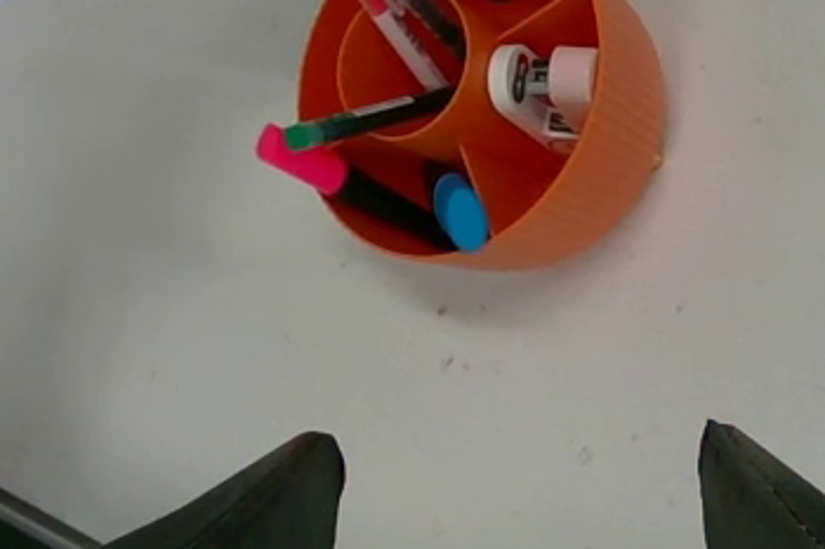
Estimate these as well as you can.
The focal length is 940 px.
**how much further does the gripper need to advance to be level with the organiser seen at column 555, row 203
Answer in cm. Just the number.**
18.3

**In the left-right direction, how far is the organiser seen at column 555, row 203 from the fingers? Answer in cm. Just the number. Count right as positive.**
0.8

